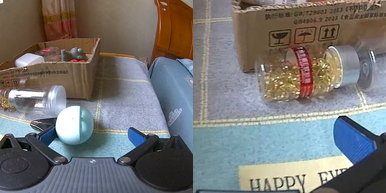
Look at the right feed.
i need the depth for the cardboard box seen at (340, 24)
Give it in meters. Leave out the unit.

0.239

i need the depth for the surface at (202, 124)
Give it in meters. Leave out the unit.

0.225

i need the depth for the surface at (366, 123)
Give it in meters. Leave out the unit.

0.243

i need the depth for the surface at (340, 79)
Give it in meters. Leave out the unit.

0.237

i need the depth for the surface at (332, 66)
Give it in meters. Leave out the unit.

0.241

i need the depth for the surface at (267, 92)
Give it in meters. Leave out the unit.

0.233

